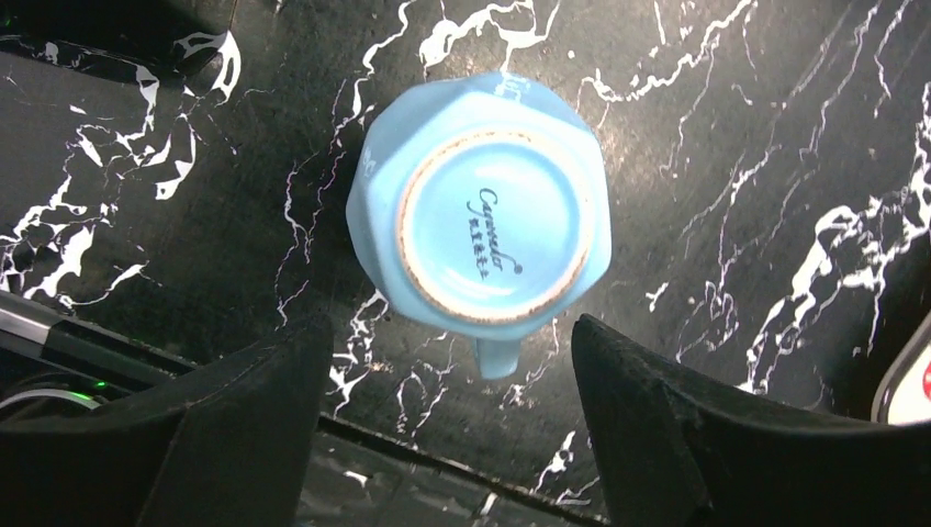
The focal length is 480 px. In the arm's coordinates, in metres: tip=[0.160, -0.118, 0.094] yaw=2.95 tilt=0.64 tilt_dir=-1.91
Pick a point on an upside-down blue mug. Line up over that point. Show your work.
Upside-down blue mug: pixel (481, 214)
Spot straight below the gripper: (433, 264)
Error right in the picture ≈ 0.005 m
Error up in the picture ≈ 0.039 m
Picture right, in the arm's axes = (cos(yaw), sin(yaw)) = (cos(2.95), sin(2.95)) = (-0.982, 0.190)
Picture up, in the arm's axes = (-sin(yaw), cos(yaw)) = (-0.190, -0.982)
Move = error right × picture right + error up × picture up = 0.005 × (-0.982, 0.190) + 0.039 × (-0.190, -0.982) = (-0.012, -0.037) m
Target = tip + move = (0.160, -0.118) + (-0.012, -0.037) = (0.148, -0.155) m
Length of the move = √((-0.012)² + (-0.037)²) = 0.039 m
Lined up before moving (within 0.02 m)? 0.039 ≥ 0.02, so no
